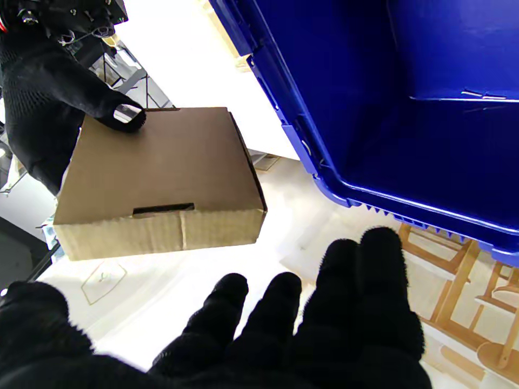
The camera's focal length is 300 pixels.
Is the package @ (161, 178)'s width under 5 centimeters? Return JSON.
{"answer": false}
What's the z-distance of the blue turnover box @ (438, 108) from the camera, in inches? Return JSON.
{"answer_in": 12}
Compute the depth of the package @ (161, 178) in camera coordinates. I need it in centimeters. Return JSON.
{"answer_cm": 16}
